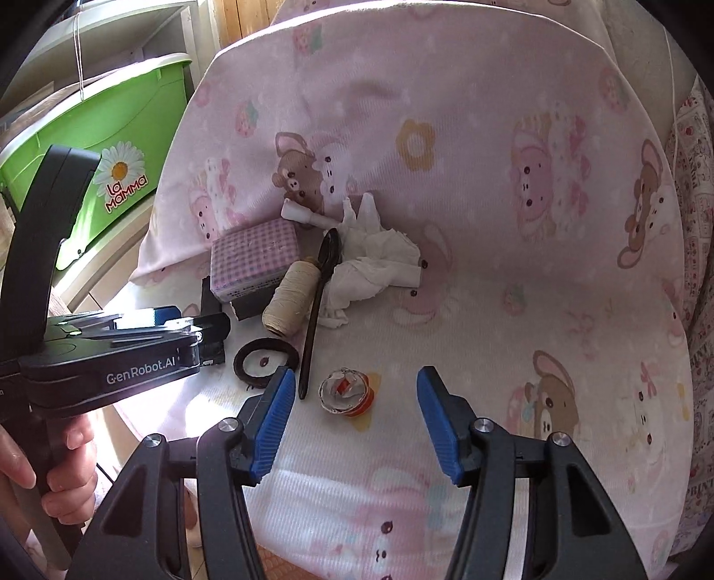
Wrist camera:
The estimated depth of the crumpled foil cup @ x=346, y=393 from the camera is 5.4 inches.
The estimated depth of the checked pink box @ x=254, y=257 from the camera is 7.7 inches.
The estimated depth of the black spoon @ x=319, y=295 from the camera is 6.8 inches.
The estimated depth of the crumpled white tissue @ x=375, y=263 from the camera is 7.1 inches.
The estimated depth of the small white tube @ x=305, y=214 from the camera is 8.1 inches.
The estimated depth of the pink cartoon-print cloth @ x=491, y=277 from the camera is 7.4 inches.
